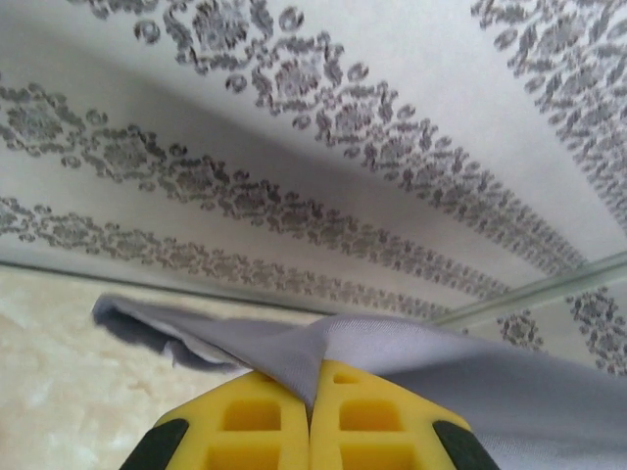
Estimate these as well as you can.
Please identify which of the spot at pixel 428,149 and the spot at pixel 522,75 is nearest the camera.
the spot at pixel 522,75
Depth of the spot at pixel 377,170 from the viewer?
roughly 14.2 inches
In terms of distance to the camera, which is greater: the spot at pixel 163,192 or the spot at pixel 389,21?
the spot at pixel 163,192
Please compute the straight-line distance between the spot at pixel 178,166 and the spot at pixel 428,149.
roughly 8.5 inches
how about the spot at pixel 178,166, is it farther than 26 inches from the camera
no
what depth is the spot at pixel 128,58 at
roughly 8.9 inches
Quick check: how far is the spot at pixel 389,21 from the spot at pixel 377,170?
roughly 5.8 inches
